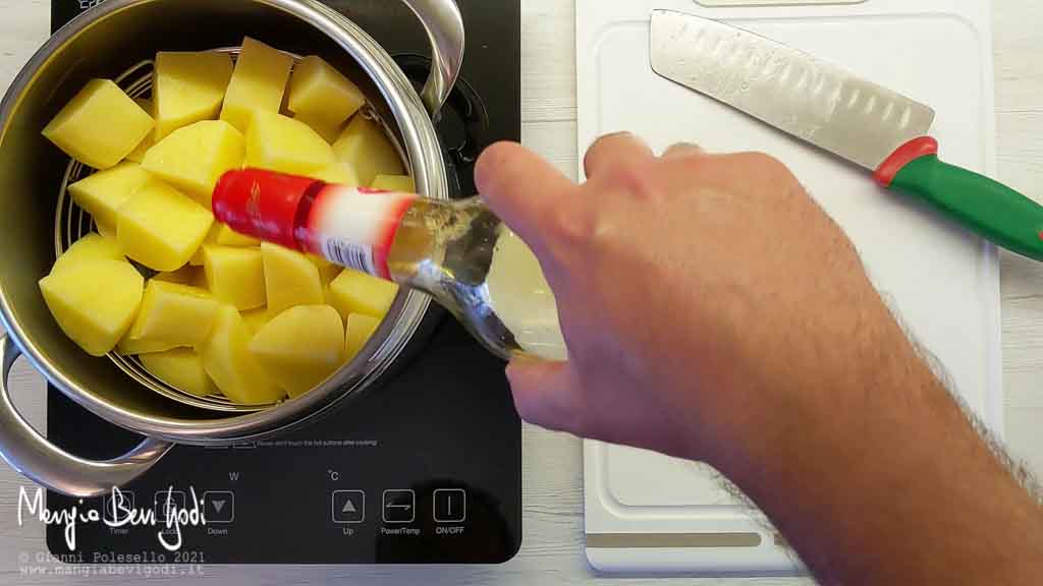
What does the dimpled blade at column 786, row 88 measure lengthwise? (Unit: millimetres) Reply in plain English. Judging from the image, the dimpled blade at column 786, row 88 is about 156 mm long.
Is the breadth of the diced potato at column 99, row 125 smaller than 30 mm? no
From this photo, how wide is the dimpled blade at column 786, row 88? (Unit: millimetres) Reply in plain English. The width of the dimpled blade at column 786, row 88 is 42 mm.
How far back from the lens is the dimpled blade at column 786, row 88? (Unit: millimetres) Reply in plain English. Seen from the camera, the dimpled blade at column 786, row 88 lies at a depth of 601 mm.
